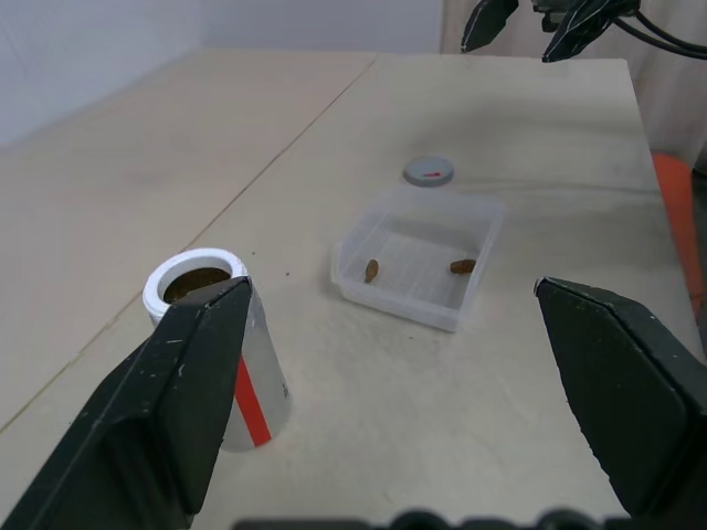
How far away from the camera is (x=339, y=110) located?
0.547 metres

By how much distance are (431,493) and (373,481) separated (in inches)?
1.08

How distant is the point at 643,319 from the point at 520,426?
0.559 ft

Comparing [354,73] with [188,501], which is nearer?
[188,501]

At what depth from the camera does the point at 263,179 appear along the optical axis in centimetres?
42.9

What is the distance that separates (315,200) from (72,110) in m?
0.469

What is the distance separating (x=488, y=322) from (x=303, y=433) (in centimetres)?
13.3

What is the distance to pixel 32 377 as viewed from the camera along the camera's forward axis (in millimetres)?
265

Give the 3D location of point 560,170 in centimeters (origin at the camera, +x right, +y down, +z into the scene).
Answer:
(19.6, -9.2, 41.0)

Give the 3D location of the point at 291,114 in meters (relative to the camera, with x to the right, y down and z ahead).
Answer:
(-0.078, -0.192, 0.545)

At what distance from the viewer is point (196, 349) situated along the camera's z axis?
0.071 metres

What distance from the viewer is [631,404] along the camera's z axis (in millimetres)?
69

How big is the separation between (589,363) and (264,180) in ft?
1.259

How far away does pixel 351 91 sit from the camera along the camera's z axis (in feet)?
1.964

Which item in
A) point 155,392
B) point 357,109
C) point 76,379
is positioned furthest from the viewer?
point 357,109

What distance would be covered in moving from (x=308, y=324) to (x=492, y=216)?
18.0cm

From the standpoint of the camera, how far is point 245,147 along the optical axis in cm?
48.2

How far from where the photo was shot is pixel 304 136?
497mm

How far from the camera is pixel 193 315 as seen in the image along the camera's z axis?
7.5cm

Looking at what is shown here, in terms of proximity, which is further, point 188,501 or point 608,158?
point 608,158

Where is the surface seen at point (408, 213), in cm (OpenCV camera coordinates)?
(4.5, -4.4, 36.3)

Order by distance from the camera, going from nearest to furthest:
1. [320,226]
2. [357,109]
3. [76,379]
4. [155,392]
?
[155,392] < [76,379] < [320,226] < [357,109]
